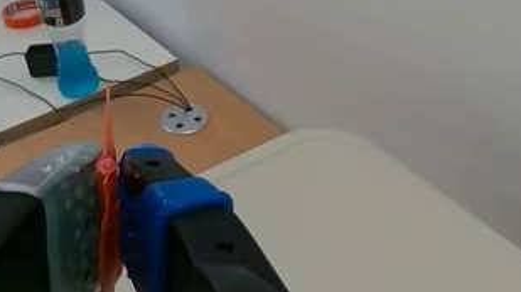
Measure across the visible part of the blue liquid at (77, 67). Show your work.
Physical size: about 9.5 cm
Opposite edges: (76, 41), (79, 98)
Size in pixels = sqrt((79 - 76)^2 + (98 - 41)^2) = 57 px
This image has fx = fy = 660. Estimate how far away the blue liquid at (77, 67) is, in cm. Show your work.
Depth = focal length * physical size / size in pixels = 660 * 9.5 / 57 = 110.0 cm
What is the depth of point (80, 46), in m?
1.057
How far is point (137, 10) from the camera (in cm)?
127.7
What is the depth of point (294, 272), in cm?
50.3
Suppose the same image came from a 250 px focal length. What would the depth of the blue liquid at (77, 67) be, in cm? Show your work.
Depth = focal length * physical size / size in pixels = 250 * 9.5 / 57 = 41.7 cm
